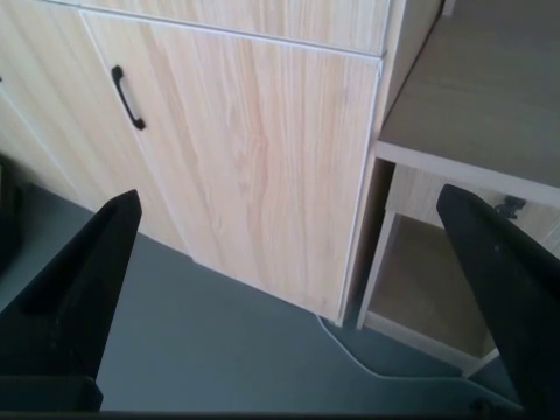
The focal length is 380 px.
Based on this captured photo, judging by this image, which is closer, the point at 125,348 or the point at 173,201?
the point at 173,201

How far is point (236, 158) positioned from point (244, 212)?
5.95 inches

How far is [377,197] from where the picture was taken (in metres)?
0.62

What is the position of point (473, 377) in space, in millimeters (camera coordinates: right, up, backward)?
(478, -417, -977)

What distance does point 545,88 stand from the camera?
21.24 inches

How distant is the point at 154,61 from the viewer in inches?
21.42

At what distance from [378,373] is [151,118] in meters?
0.82

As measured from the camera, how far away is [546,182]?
44.2 cm

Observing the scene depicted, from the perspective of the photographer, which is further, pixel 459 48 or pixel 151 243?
pixel 151 243

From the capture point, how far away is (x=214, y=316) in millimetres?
1077

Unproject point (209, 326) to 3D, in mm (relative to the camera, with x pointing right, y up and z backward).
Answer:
(-201, -328, -1060)

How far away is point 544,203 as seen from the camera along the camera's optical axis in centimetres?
45.3

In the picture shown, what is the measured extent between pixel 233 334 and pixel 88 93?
2.313 feet

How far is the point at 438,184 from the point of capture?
0.52 meters

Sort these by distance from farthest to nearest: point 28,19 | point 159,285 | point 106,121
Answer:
point 159,285, point 106,121, point 28,19

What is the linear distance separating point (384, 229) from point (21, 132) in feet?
3.08

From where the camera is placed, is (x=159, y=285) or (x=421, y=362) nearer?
(x=421, y=362)

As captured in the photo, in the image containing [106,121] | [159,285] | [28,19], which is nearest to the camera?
[28,19]

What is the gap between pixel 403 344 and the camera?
3.372 feet

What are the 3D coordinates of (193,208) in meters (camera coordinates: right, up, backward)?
(-0.194, 0.003, -0.835)

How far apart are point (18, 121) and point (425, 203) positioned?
3.164 ft

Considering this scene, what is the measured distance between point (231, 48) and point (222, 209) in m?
0.37

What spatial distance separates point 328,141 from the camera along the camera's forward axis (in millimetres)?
526
